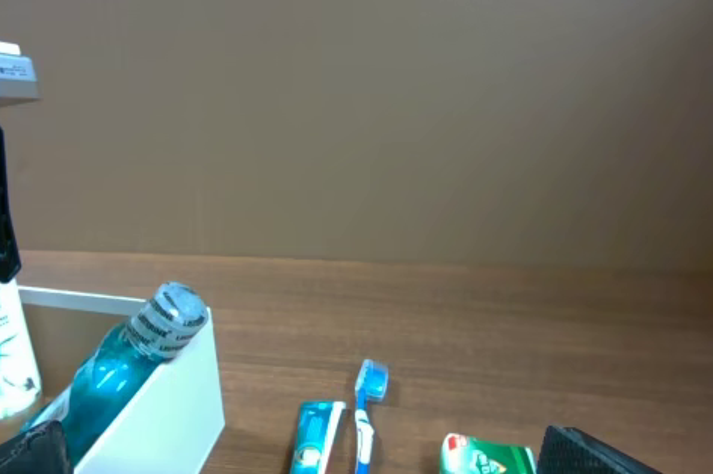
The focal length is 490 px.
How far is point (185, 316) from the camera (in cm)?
24.9
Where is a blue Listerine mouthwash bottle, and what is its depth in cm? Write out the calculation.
Location: (145, 341)
Endpoints: (98, 349), (140, 388)
Span in the image = √((140 - 98)² + (388 - 349)²) = 57 px
Actual span ≈ 3.1 cm
Depth = focal length · actual span / span in the image = 490 · 3.1 / 57 = 26.6 cm
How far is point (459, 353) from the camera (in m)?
0.447
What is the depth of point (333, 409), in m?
0.367
